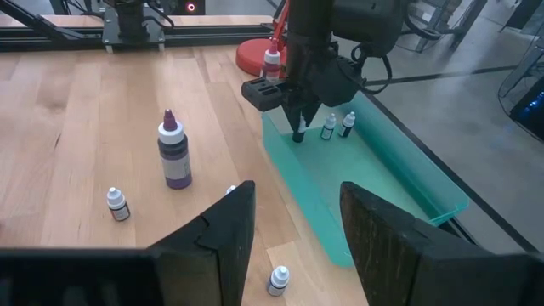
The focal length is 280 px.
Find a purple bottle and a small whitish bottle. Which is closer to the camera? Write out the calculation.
Purple bottle: at (172, 138), depth ≈ 31.4 cm
Small whitish bottle: at (327, 130), depth ≈ 46.9 cm
Comparison: 31.4 < 46.9
Closer to the camera: purple bottle
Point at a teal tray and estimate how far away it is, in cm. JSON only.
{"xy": [375, 158], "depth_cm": 46.4}
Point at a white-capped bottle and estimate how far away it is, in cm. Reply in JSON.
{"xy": [117, 205], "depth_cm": 31.1}
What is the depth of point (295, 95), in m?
0.372
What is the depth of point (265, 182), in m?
0.402
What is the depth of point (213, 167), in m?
0.408
